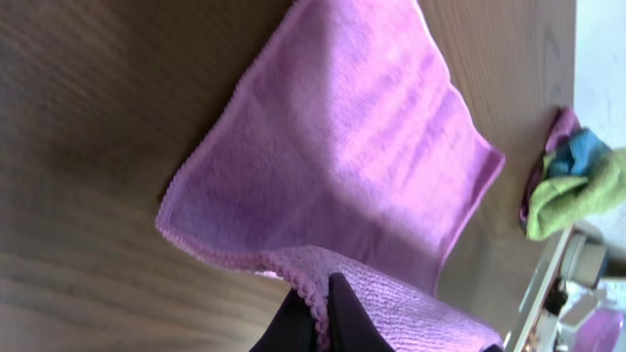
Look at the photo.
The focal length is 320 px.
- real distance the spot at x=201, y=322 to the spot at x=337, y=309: 0.117 metres
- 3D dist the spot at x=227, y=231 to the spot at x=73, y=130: 0.073 metres
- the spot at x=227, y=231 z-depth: 0.150 metres
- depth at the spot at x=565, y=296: 1.139 metres
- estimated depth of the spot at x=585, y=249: 1.086 metres
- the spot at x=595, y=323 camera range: 1.167 metres
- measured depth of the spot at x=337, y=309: 0.068 metres
